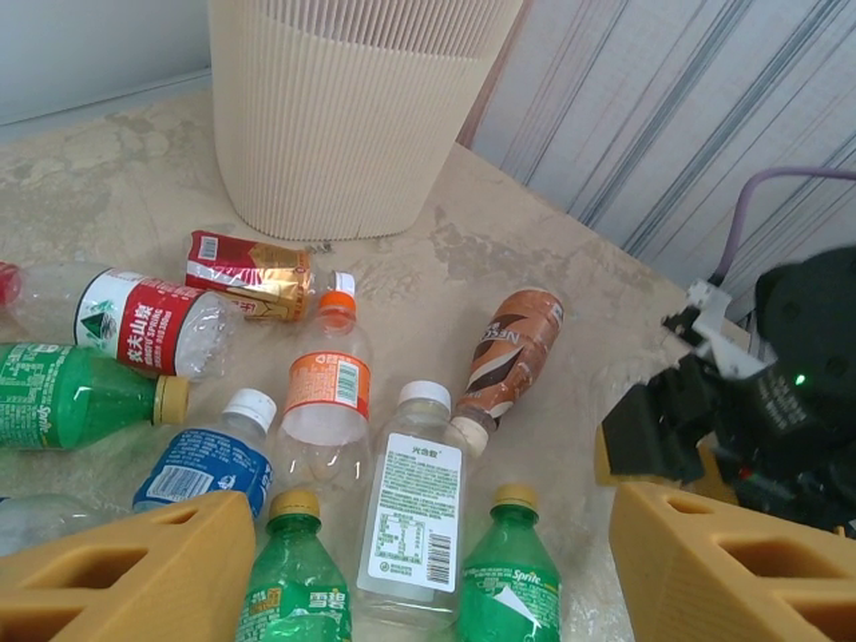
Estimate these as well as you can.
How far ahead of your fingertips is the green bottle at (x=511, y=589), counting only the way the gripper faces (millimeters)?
127 millimeters along the approach axis.
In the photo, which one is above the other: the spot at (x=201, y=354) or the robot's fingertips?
In the photo, the spot at (x=201, y=354) is above the robot's fingertips.
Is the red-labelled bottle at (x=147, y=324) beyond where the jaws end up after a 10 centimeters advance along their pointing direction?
yes
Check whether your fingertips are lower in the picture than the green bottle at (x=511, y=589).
No.
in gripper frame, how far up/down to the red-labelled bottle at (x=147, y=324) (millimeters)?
Move the gripper 74 millimeters down.
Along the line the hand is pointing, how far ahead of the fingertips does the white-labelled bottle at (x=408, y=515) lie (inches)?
6.5 inches from the fingertips.
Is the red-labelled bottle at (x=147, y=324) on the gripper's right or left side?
The answer is left.
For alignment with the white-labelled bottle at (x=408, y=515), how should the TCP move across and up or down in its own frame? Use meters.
Shift 0.011 meters left and 0.177 meters down.
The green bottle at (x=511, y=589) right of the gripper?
yes
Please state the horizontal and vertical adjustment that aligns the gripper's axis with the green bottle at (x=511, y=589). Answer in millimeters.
Move 48 millimeters right and 194 millimeters down.
